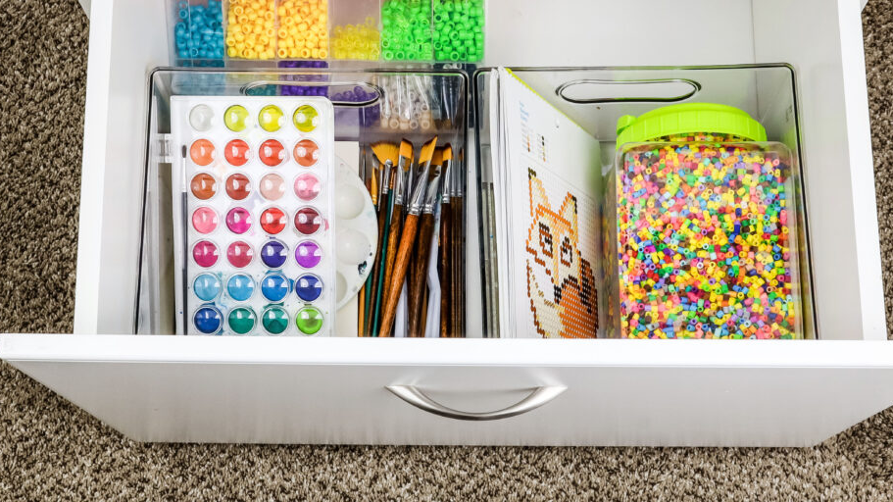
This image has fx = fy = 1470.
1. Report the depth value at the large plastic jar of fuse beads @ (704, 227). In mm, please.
about 1062 mm
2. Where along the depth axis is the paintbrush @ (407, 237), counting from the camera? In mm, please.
about 1126 mm
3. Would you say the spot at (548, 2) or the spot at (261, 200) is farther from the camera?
the spot at (548, 2)
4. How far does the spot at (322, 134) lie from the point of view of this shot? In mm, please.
about 1089 mm
